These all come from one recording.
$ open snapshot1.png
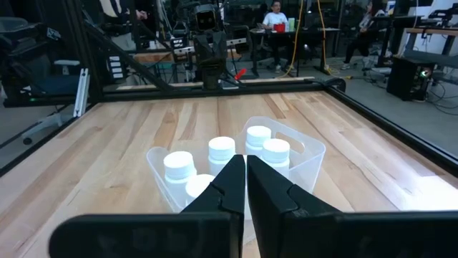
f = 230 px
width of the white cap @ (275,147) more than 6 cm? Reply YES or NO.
NO
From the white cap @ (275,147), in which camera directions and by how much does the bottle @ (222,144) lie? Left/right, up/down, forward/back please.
6.9 cm to the left; 0.3 cm up; 1.8 cm forward
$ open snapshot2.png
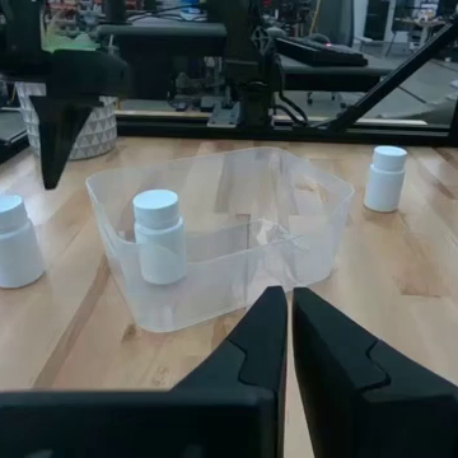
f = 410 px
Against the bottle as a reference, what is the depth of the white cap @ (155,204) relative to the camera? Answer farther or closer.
closer
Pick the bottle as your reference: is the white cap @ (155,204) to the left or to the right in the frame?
left
